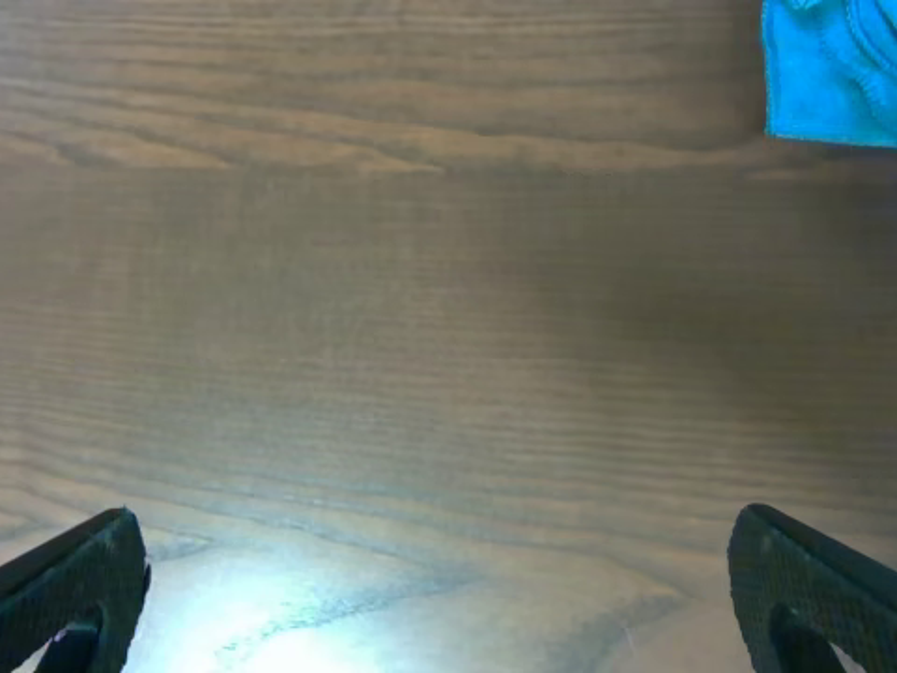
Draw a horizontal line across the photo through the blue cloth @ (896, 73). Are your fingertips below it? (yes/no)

Yes

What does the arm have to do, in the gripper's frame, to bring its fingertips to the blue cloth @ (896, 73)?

Right: 19.4 cm; up: 6.6 cm; forward: 20.3 cm

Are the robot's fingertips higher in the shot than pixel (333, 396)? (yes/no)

No

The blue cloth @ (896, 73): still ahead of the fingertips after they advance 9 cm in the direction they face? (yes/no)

Yes

